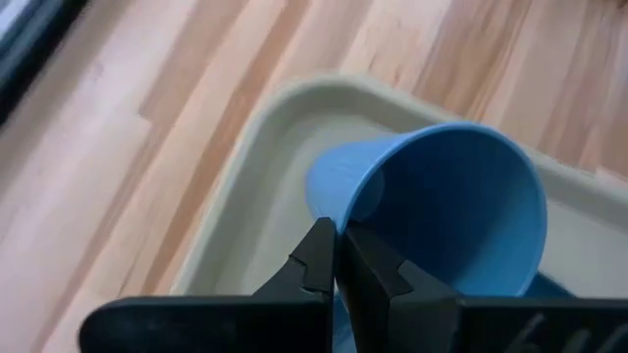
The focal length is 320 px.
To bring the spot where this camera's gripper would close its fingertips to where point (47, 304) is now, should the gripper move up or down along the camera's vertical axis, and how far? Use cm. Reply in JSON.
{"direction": "down", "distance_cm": 6.1}

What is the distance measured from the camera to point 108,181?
210mm

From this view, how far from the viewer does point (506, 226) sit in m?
0.12

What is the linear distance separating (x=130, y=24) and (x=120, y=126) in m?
0.08

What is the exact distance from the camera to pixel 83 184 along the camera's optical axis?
8.20 inches

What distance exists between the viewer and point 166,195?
212mm

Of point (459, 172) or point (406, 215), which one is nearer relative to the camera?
point (459, 172)

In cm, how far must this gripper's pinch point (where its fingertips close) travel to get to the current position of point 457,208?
6.0

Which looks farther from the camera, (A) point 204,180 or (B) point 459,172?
(A) point 204,180

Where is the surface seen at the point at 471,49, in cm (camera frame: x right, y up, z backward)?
(12.4, 10.4, -25.2)

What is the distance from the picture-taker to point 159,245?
207 millimetres

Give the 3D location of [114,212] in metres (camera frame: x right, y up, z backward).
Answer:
(-0.133, -0.022, -0.208)

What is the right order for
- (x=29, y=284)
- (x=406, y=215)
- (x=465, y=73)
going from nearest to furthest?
(x=406, y=215) → (x=29, y=284) → (x=465, y=73)

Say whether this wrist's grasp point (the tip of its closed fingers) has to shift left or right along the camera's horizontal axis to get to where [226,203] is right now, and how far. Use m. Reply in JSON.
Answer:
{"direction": "left", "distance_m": 0.066}

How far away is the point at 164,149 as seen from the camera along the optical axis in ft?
0.71

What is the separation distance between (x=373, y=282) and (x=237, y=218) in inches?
6.04

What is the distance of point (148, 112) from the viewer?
219 mm

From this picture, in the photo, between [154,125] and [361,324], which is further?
[154,125]

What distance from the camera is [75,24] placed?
223 mm

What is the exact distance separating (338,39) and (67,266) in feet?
0.80

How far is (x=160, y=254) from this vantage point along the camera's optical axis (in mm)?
206

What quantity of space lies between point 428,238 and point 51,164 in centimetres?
23.9

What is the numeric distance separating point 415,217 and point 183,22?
212 mm

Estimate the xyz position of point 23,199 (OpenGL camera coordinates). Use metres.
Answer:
(-0.190, -0.013, -0.203)

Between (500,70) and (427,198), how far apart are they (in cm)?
16.6

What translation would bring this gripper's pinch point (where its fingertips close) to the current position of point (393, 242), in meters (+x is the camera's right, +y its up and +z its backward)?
(0.031, -0.014, -0.057)

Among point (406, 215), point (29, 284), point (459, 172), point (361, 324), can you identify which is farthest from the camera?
point (29, 284)
